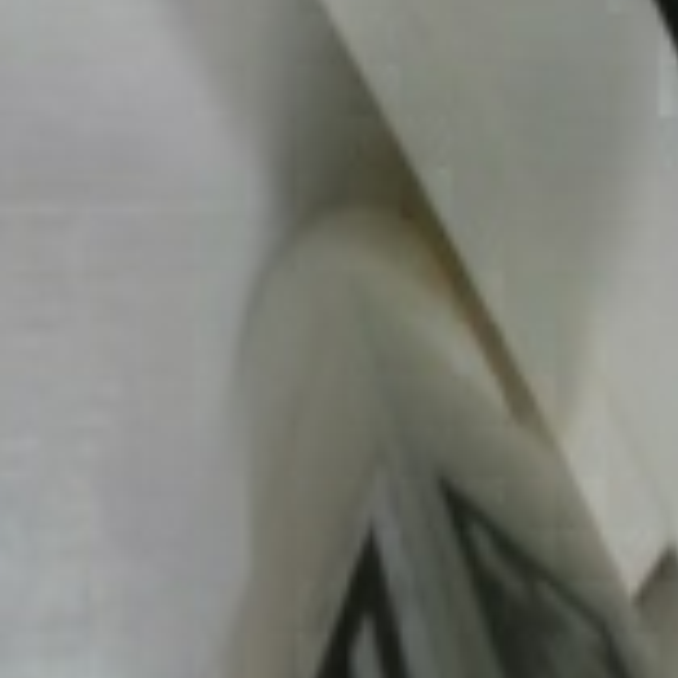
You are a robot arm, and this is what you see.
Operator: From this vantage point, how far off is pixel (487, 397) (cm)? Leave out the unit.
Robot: 12.3
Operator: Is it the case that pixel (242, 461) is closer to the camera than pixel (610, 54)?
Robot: no
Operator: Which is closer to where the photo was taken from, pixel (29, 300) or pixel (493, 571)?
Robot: pixel (493, 571)
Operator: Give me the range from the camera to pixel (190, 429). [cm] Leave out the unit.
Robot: 14.4
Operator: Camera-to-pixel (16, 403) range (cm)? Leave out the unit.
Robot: 13.9
